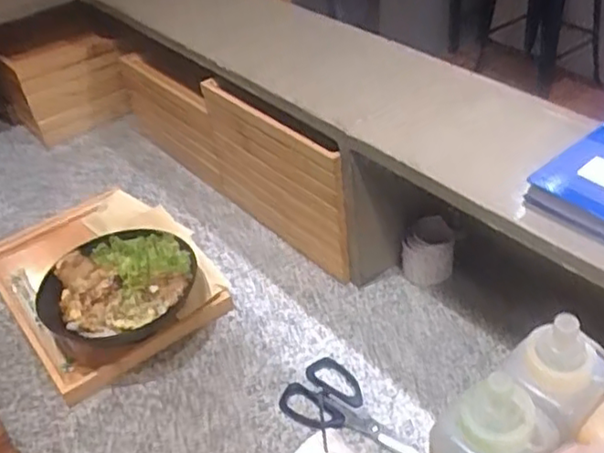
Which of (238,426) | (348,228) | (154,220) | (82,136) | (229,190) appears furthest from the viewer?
(82,136)

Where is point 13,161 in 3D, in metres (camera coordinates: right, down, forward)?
(-0.470, -0.107, 1.120)

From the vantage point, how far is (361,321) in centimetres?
80.5

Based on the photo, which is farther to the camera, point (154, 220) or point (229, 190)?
point (229, 190)

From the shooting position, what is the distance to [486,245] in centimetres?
79.5

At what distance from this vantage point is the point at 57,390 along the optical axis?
77.3cm

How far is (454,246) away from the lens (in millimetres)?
811

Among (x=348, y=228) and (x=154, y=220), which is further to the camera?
(x=154, y=220)

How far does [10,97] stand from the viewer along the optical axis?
1165mm

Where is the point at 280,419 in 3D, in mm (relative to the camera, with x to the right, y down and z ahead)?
(-23, 206, 716)

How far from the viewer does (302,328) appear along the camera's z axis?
2.644 ft

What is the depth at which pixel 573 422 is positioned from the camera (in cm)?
51.0

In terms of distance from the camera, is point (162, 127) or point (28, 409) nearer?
point (28, 409)

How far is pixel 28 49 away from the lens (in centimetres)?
106.7

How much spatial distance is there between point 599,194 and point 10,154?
36.85 inches

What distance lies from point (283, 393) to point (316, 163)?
259 mm

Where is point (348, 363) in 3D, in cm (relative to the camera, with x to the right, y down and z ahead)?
(5.3, 15.6, 75.6)

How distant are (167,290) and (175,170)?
0.343 meters

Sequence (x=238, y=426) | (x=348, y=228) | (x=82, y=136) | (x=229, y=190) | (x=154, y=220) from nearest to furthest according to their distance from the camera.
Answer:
1. (x=238, y=426)
2. (x=348, y=228)
3. (x=154, y=220)
4. (x=229, y=190)
5. (x=82, y=136)

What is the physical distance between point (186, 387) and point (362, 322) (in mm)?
216

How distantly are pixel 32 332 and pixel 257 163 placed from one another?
345mm

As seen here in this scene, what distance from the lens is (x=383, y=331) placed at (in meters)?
0.789

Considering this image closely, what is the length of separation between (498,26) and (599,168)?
7.077 feet
